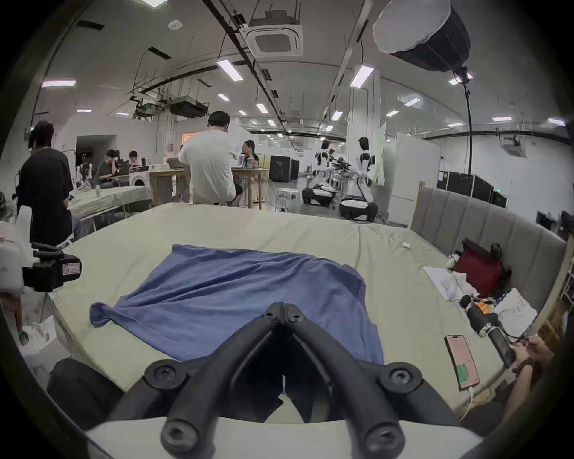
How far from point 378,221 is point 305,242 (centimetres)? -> Estimated: 292.7 cm.
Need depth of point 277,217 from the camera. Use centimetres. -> Point 277,217 sits about 105.9 cm away.
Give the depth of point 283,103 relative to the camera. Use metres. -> Looks like 7.033 m.
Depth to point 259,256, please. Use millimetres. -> Around 555 mm.
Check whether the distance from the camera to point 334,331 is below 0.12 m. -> no
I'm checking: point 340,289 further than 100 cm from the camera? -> no
